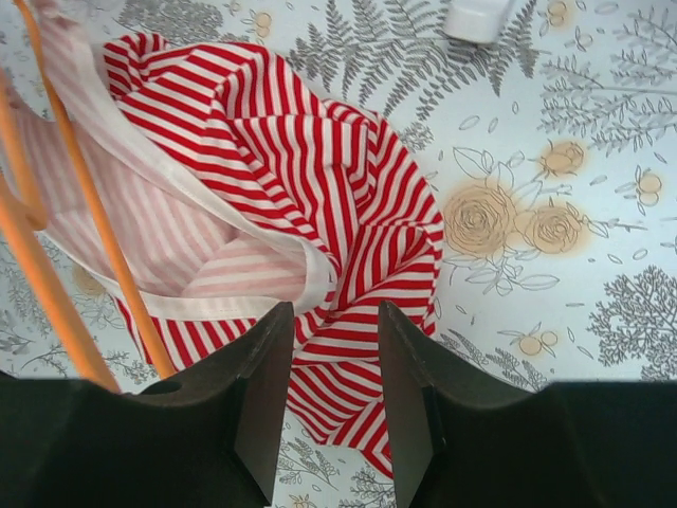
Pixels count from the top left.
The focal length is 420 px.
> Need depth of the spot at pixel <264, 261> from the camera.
~0.230 meters
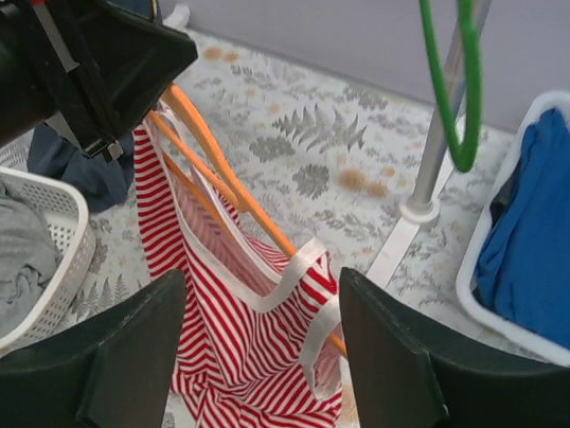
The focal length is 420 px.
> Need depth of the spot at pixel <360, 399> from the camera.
~0.115 meters
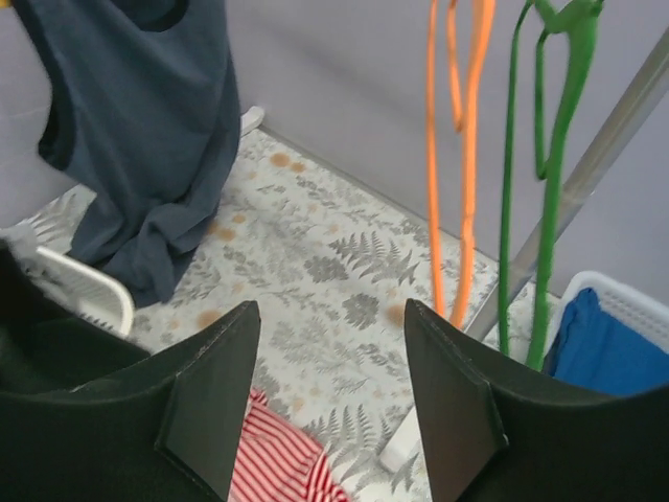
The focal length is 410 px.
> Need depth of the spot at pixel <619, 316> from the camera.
~0.587 meters
